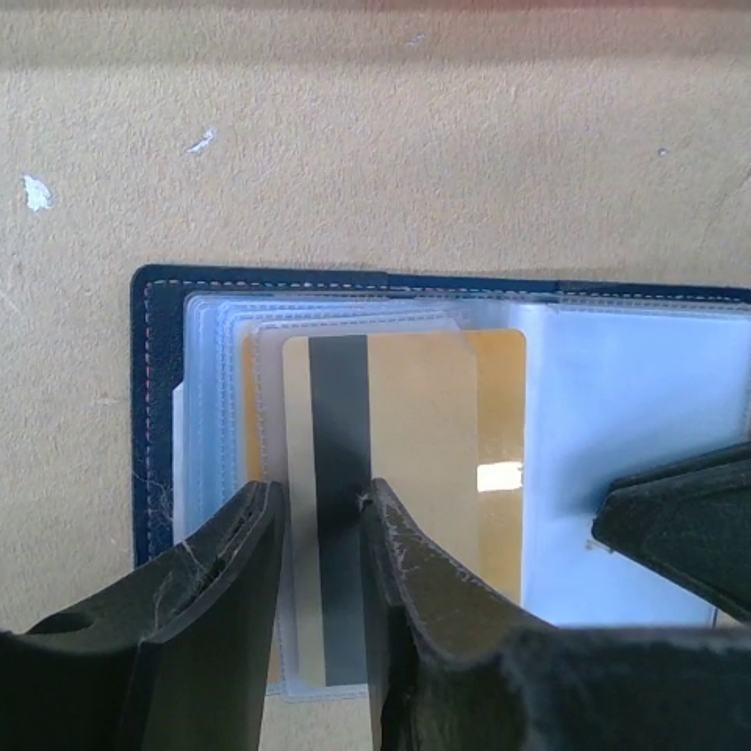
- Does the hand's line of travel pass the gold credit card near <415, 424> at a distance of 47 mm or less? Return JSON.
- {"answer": true}
